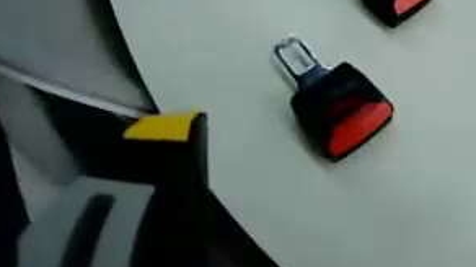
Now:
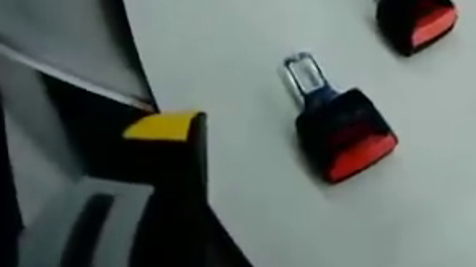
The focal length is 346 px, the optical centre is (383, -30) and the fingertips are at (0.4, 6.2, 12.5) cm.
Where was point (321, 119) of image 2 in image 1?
[315, 96]
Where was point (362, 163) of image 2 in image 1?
[361, 135]
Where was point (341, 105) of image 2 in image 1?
[332, 80]
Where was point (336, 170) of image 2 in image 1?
[335, 144]
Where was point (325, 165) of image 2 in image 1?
[323, 140]
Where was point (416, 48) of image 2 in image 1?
[401, 17]
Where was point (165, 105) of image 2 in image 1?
[164, 106]
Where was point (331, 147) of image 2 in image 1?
[327, 121]
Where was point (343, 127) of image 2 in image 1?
[337, 101]
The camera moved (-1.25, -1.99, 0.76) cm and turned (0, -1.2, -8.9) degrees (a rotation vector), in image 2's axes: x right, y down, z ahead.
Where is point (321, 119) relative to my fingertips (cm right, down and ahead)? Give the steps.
Same point in image 1: (315, 96)
Lens distortion: too large to triangulate
Depth ≈ 18.8 cm
Right of the camera ≈ -3.6 cm
Down from the camera ≈ 8.8 cm
Offset = (right, down, depth) − fingertips = (-3.6, 8.8, 18.8) − (0.4, 6.2, 12.5) = (-4.0, 2.6, 6.3) cm
Between the fingers? no
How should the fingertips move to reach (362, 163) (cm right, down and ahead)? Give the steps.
Same point in image 1: (361, 135)
Lens distortion: too large to triangulate
Depth ≈ 18.1 cm
Right of the camera ≈ -1.3 cm
Down from the camera ≈ 11.4 cm
Offset = (right, down, depth) − fingertips = (-1.3, 11.4, 18.1) − (0.4, 6.2, 12.5) = (-1.7, 5.2, 5.6) cm
Between the fingers? no
